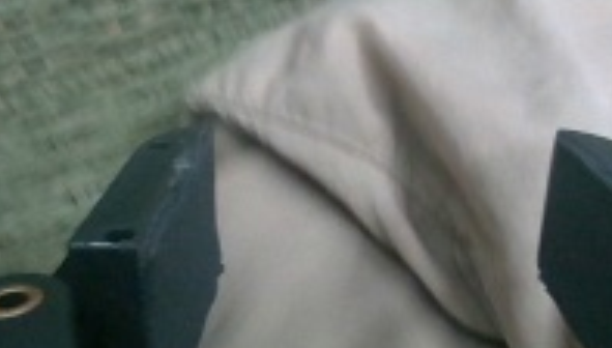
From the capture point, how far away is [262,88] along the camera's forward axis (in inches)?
5.32

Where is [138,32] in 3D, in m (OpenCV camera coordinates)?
(-0.045, -0.038, 0.181)

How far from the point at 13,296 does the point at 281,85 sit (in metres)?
0.073

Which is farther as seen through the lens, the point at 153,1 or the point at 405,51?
the point at 153,1

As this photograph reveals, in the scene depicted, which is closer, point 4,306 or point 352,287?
point 4,306

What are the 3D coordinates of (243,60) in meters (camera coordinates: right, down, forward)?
(-0.013, -0.024, 0.142)

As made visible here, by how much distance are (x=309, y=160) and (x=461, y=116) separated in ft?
0.098

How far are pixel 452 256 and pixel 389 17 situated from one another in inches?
2.07

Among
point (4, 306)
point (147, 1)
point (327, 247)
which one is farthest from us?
point (147, 1)

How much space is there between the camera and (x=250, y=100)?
13.5 cm

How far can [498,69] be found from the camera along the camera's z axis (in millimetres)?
137

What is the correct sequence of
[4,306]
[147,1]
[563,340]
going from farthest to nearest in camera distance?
[147,1] → [563,340] → [4,306]

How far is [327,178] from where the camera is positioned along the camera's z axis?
129 millimetres

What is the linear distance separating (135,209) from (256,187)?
0.182 ft

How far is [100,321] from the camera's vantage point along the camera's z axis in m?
0.079

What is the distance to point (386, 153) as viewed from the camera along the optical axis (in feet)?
0.421

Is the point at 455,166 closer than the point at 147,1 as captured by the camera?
Yes

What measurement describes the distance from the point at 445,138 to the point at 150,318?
6.7 cm

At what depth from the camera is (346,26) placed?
0.441 ft

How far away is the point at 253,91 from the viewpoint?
0.136 metres

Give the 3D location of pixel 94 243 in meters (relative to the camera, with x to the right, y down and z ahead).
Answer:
(-0.024, 0.008, 0.077)

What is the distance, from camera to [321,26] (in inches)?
5.35

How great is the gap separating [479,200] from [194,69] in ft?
0.322
